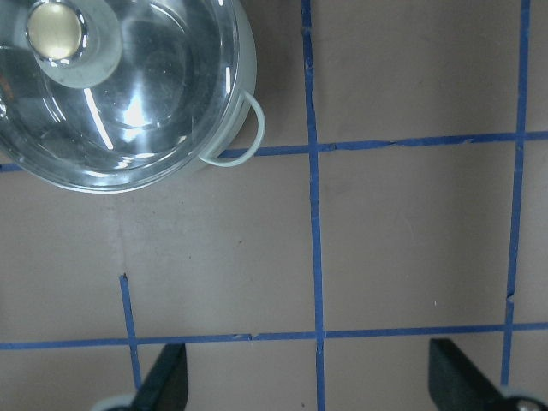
range to pixel (71, 352): 52.9 cm.
depth at pixel (100, 384): 53.7 cm.
pixel (309, 43) observed depth: 44.4 cm.
pixel (100, 384) distance from pixel (69, 252): 18.8 cm.
